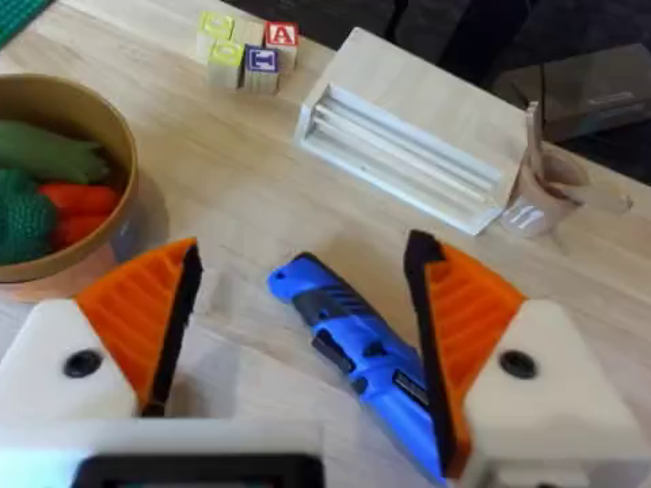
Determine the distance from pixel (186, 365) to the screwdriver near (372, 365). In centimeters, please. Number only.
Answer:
13.5
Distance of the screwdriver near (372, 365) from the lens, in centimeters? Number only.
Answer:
33.6
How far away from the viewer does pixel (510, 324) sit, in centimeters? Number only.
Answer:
13.6
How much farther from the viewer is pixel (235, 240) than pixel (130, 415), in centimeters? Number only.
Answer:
31.1
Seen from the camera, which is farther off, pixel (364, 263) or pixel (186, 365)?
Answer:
pixel (364, 263)
